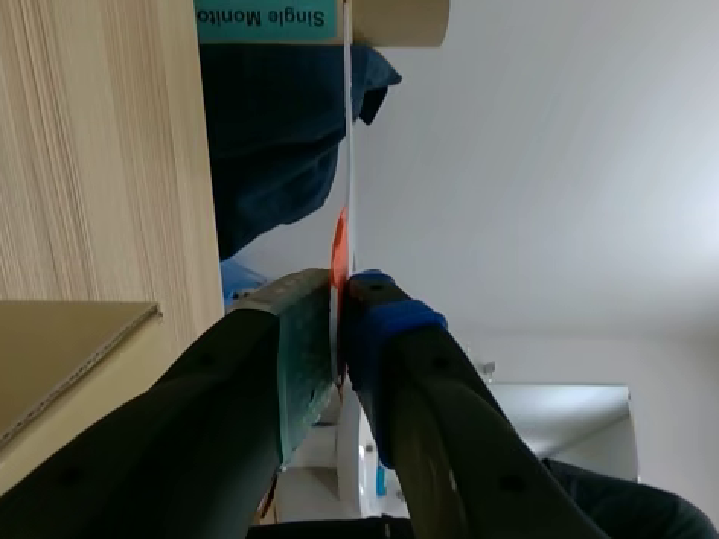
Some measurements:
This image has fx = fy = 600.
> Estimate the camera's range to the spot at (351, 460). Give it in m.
2.28
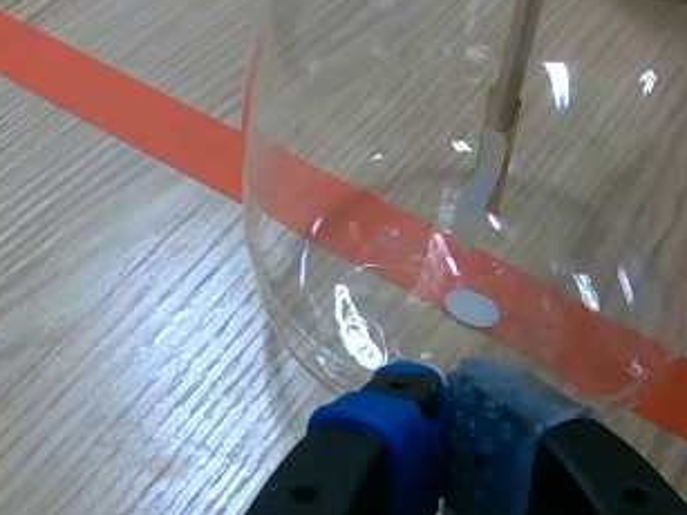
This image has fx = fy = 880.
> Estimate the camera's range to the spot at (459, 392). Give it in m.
0.14
